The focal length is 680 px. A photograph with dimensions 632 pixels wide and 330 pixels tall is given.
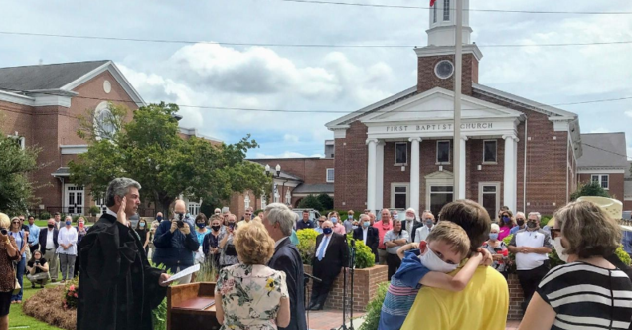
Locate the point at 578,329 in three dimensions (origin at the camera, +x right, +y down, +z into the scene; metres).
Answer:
(1.24, 0.78, 3.33)

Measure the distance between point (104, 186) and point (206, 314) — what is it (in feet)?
123

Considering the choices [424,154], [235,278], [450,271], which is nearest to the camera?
[450,271]

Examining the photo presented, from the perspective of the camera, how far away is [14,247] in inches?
339

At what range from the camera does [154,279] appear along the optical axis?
5349 mm

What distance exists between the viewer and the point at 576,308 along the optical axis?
10.9 feet

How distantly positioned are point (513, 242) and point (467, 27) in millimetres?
36082

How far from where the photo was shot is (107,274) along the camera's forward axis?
16.7 feet

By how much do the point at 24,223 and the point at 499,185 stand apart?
1347 inches

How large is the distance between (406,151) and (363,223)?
3190 centimetres

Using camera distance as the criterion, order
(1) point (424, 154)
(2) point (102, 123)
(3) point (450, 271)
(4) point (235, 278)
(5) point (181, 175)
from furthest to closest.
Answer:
(2) point (102, 123) → (1) point (424, 154) → (5) point (181, 175) → (4) point (235, 278) → (3) point (450, 271)

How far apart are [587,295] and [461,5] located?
14970 mm

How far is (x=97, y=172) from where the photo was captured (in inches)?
1615

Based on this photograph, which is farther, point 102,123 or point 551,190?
point 102,123

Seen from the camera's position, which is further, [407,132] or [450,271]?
[407,132]

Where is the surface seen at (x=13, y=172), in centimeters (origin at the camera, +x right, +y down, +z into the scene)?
(-1326, 33, 2874)

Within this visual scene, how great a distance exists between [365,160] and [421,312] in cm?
4523

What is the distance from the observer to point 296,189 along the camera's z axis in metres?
69.3

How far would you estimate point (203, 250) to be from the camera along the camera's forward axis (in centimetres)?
1535

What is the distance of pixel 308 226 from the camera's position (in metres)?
18.8

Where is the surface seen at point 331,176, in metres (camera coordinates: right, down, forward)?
(1.55, 1.19, 70.72)

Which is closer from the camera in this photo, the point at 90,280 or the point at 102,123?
the point at 90,280

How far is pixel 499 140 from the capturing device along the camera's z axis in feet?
151
